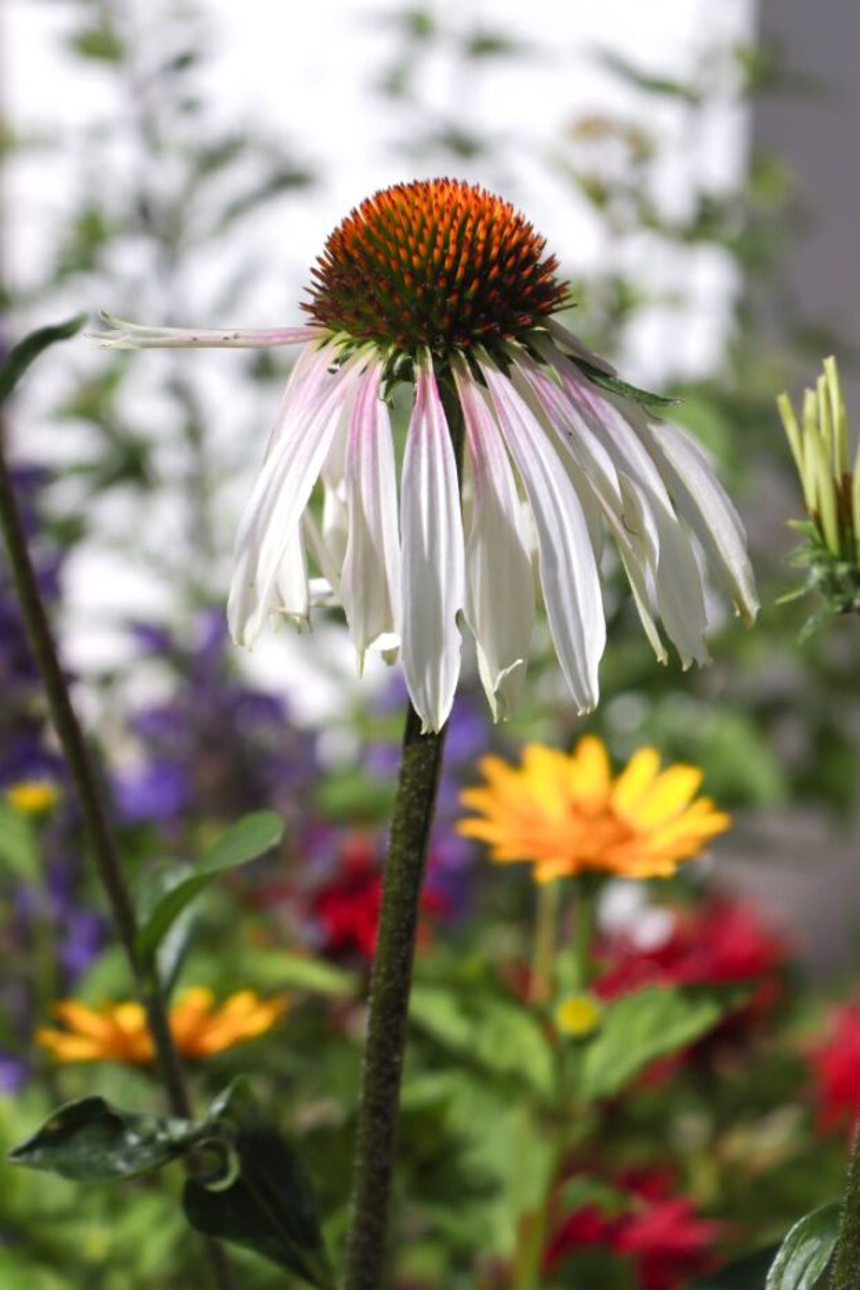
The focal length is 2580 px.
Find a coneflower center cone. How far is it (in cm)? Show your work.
Location: (435, 271)
Edge pixels: (314, 274), (556, 265)
Size in pixels = sqrt((556 - 314)^2 + (274 - 265)^2) = 242 px
Real size: about 3.5 cm
Distance = focal length * real size / size in pixels = 2580 * 3.5 / 242 = 37.3 cm
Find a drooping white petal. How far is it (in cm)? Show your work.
Location: (431, 555)
Edge pixels: (425, 351), (434, 729)
Size in pixels = sqrt((434 - 425)^2 + (729 - 351)^2) = 378 px
Real size: about 4.8 cm
Distance = focal length * real size / size in pixels = 2580 * 4.8 / 378 = 32.8 cm
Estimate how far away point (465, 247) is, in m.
0.376
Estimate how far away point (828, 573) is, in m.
0.340
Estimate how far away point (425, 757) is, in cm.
34.3
